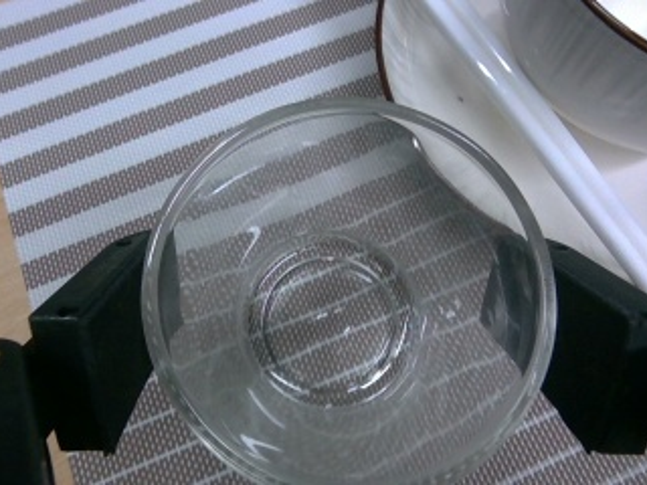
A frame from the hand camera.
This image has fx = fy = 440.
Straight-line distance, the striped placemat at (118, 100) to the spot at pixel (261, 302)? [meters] roughly 0.108 m
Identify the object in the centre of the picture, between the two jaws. A clear glass bowl.
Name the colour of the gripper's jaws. The gripper's jaws are black.
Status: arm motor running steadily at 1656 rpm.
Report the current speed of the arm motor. The arm motor is running at 1656 rpm.
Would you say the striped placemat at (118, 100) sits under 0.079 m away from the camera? nope
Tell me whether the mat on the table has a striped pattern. Yes, it does.
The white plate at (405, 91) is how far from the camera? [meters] roughly 0.163 m
